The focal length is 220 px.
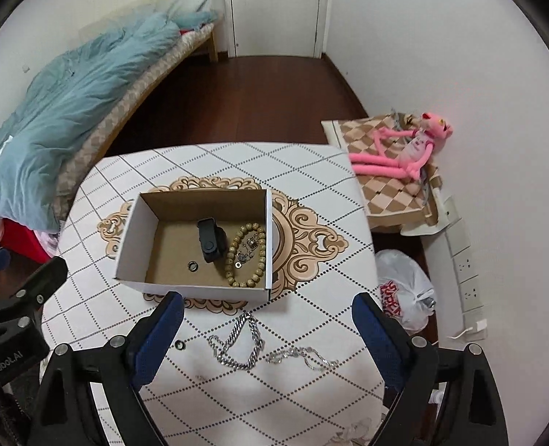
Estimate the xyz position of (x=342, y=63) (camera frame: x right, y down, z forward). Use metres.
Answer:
(0.540, -1.259, 1.378)

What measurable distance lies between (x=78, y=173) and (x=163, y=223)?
0.414 meters

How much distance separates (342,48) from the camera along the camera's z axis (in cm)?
130.5

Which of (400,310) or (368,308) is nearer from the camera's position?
(368,308)

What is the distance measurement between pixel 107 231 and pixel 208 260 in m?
0.222

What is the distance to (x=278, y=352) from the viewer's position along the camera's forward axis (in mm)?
232

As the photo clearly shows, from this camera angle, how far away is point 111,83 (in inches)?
19.10

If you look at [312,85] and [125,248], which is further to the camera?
[312,85]

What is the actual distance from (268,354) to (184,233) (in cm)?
20.1

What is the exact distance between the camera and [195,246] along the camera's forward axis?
11.67 inches

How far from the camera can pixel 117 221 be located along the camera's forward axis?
315mm

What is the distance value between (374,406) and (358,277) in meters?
0.181

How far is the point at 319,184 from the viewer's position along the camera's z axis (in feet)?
1.177

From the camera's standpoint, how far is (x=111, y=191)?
13.70 inches

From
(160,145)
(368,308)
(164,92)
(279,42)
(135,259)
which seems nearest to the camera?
(368,308)

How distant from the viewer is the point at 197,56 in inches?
67.57

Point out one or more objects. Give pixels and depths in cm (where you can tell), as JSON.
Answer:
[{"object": "pink plush toy", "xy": [404, 151], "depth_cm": 63.8}, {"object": "thick silver chain", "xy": [238, 344]}, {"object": "white plastic bag", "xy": [406, 291], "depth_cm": 52.8}, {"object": "black band", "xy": [211, 242]}, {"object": "small dark ring", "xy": [179, 346]}, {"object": "wooden bead bracelet", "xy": [233, 255]}]

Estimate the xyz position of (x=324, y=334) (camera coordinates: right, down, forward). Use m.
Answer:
(0.062, 0.134, 0.244)
